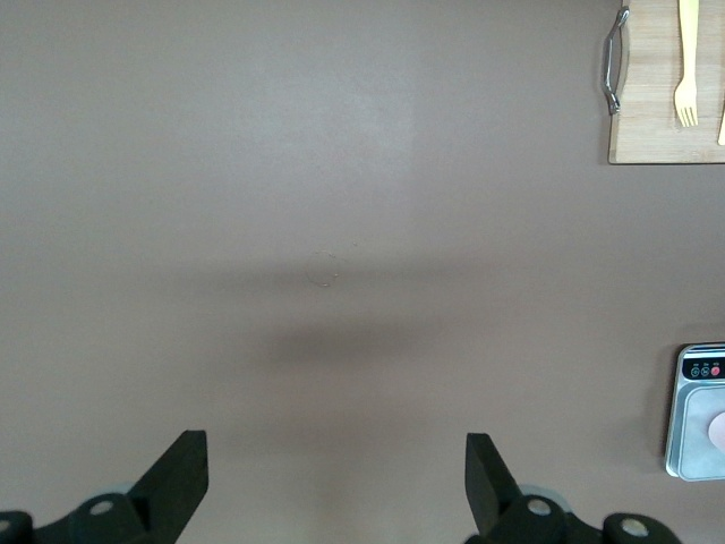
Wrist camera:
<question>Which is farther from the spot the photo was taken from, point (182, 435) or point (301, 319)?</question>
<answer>point (301, 319)</answer>
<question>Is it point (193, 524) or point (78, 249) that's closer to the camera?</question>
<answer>point (78, 249)</answer>
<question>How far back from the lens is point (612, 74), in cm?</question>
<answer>52.7 cm</answer>
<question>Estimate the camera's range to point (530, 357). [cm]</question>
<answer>60.1 cm</answer>
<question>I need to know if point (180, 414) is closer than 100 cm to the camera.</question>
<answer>yes</answer>
